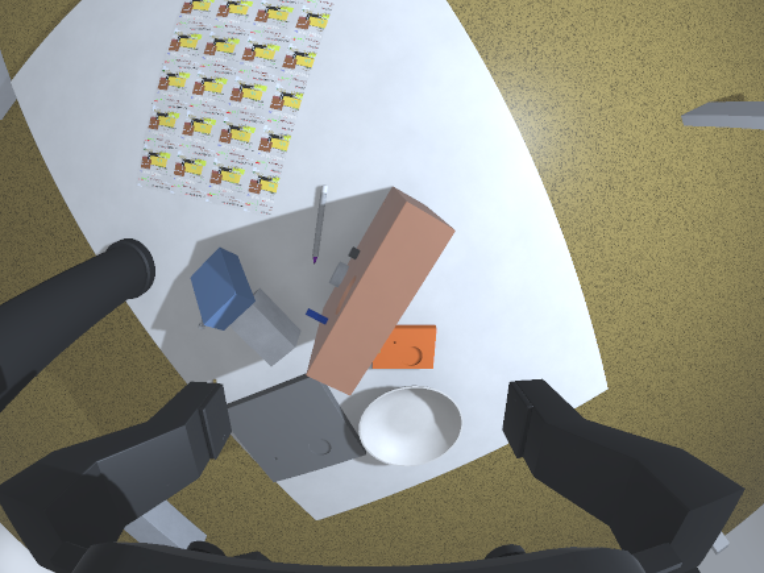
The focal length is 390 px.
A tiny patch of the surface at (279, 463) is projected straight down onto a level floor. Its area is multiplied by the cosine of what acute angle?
1°
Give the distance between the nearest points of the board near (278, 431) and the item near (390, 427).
0.02m
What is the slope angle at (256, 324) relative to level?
0°
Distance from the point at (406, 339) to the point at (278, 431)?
0.26m
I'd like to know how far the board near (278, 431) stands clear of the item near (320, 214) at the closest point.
0.16m
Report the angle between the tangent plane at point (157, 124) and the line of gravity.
90°
